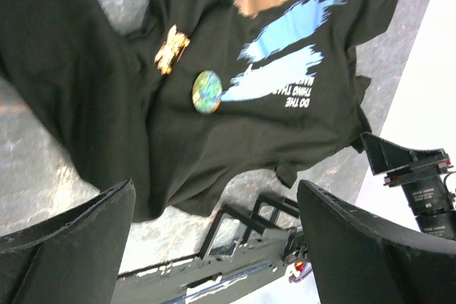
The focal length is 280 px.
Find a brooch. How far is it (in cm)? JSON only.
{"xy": [172, 49], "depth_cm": 23.8}
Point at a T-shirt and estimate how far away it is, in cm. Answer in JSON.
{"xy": [274, 43], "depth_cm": 33.4}
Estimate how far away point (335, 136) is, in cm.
51.5
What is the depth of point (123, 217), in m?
0.127
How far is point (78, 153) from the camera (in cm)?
19.6
